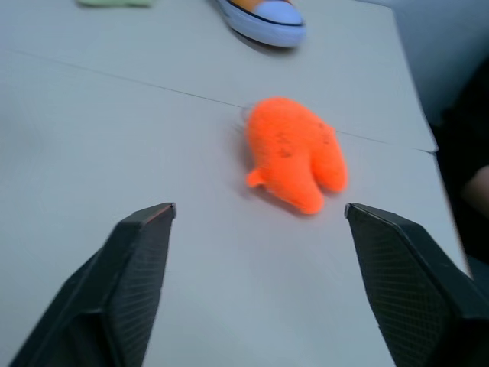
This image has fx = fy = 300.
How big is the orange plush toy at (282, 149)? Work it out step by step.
Real span ≈ 9.6 cm
Opposite edges: (245, 130), (347, 182)
Span in pixels = √((347 − 245)² + (182 − 130)²) = 114 px
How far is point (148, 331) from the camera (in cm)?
7.6
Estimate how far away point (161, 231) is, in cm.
8.9
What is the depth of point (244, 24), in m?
0.376
